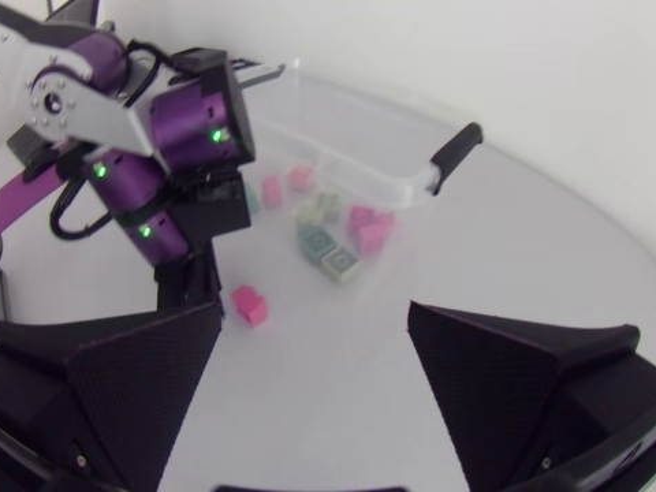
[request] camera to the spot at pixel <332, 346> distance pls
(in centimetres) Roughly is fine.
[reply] approx. 30 cm
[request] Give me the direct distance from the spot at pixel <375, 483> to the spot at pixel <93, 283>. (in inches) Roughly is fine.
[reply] approx. 16 in
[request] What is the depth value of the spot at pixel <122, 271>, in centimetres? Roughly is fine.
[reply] approx. 34 cm
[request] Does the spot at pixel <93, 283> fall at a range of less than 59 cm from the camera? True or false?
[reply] true
